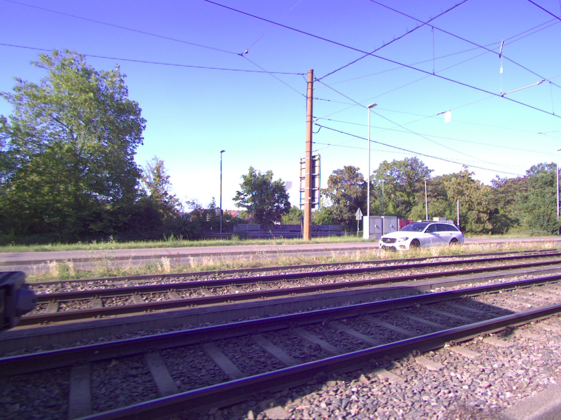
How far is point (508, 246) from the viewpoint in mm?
15935

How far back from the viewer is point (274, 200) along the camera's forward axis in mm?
39045

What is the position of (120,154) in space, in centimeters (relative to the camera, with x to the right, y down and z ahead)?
(-1267, -423, 2752)

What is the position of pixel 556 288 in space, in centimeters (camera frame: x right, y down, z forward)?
(610, 168, 752)

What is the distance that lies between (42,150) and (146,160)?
55.4ft

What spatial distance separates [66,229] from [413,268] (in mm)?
24558

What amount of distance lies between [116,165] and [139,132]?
5.24 m

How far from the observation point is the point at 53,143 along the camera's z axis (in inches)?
926

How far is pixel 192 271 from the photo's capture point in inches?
331

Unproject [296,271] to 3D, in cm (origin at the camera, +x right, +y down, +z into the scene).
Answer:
(42, 151, 875)

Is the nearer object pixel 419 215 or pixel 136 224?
pixel 136 224

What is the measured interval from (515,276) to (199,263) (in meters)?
8.24

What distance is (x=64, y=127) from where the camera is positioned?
28069 millimetres

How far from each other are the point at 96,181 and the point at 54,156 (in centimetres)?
370

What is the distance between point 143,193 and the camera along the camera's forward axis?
34415 millimetres

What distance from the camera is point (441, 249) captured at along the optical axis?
13752 mm

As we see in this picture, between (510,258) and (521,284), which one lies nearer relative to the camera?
(521,284)

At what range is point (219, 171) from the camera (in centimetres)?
3480

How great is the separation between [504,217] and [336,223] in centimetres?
2566

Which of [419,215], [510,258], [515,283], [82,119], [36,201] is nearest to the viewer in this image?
[515,283]

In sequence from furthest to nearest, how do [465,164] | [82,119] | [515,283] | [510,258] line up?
[465,164] → [82,119] → [510,258] → [515,283]

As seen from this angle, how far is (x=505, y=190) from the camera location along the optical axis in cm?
6441

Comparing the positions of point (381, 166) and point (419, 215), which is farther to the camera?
point (381, 166)
